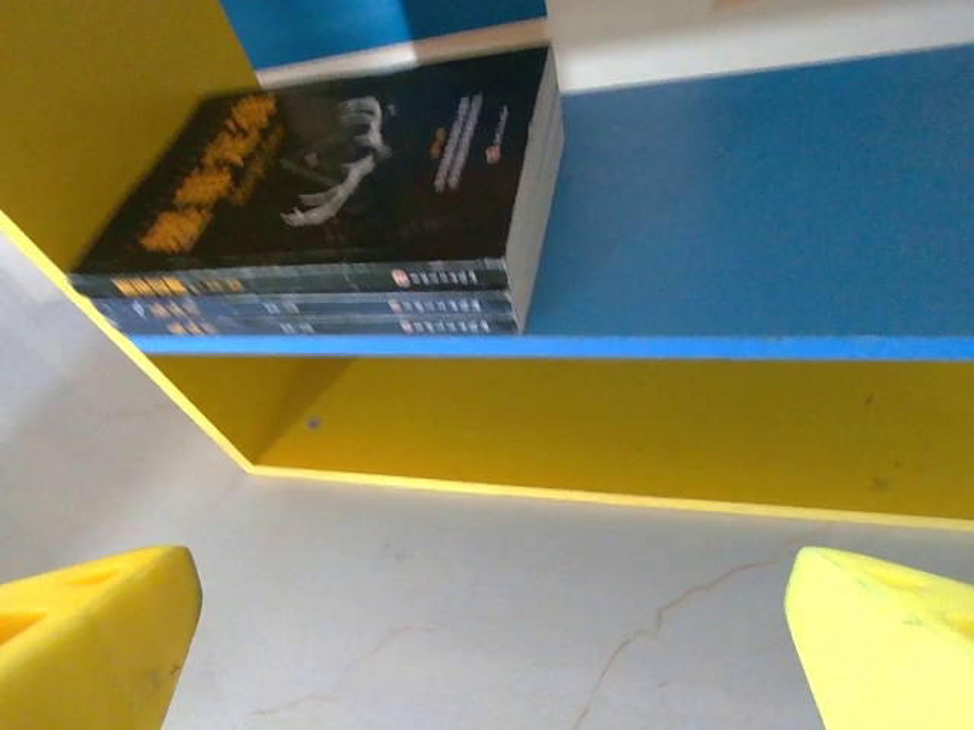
The off-center distance of the top dark cover at (346, 171) from the gripper centerline is 0.07 m to the left.
In the end effector's frame, the top dark cover at (346, 171)'s up/down displacement from the approach line is 0.03 m up.
